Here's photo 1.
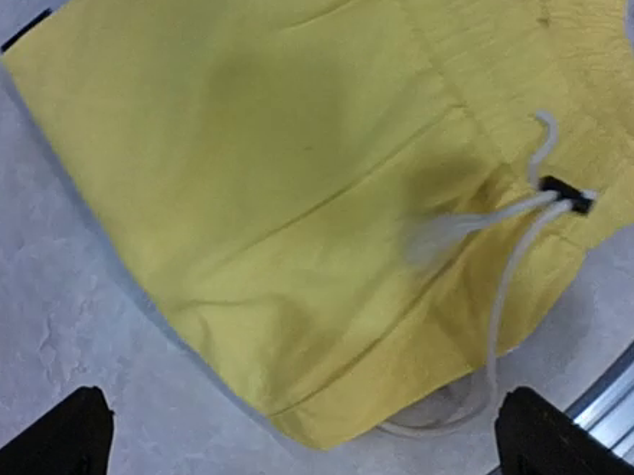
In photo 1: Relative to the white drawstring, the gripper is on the left.
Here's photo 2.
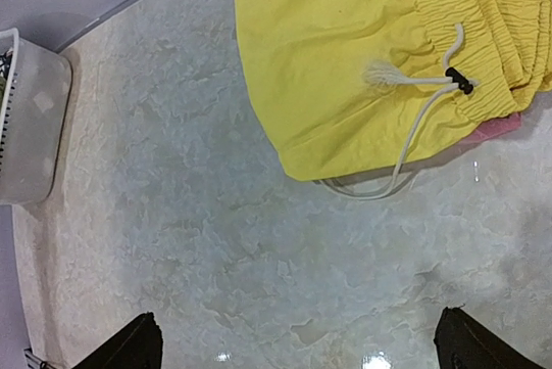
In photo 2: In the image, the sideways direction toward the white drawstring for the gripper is right.
